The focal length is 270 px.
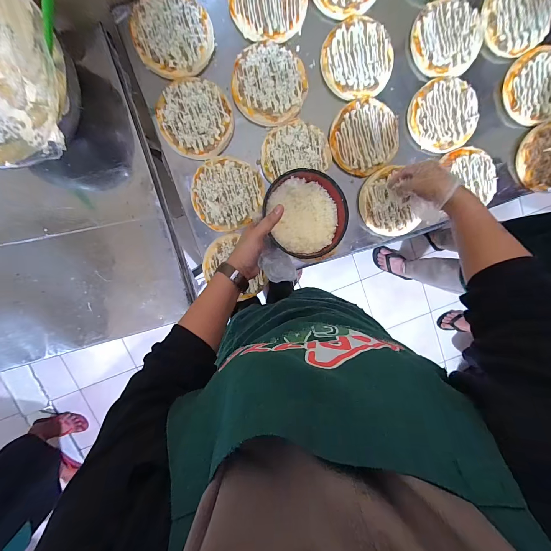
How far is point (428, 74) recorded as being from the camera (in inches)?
22.95

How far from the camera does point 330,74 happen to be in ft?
1.83

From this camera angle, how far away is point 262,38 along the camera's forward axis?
542 millimetres

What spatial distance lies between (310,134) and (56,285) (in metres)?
0.64

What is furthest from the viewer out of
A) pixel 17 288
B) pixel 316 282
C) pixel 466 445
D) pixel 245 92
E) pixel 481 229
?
pixel 316 282

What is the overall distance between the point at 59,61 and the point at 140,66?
177 mm

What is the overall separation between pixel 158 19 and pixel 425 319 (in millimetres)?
1592

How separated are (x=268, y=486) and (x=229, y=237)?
18.79 inches

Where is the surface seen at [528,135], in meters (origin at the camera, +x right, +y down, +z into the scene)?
(0.573, -0.318, 0.616)

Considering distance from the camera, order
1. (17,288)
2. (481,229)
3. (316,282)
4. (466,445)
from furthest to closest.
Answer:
(316,282) → (17,288) → (481,229) → (466,445)

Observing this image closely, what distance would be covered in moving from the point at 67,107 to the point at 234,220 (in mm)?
323

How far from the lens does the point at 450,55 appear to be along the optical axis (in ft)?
1.88

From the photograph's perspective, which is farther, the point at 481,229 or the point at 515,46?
the point at 515,46

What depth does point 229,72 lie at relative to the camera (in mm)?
556

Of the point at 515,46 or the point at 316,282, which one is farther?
the point at 316,282

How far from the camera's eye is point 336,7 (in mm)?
539

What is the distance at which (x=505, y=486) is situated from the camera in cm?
14.8

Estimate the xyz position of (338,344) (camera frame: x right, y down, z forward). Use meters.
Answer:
(0.060, 0.066, 0.260)

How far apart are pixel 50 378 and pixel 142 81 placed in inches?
60.29

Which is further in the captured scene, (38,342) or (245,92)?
(38,342)

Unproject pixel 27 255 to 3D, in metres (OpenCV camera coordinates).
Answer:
(-0.517, -0.043, 0.564)

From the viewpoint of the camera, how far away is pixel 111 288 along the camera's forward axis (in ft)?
1.95

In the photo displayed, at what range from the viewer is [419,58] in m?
0.57
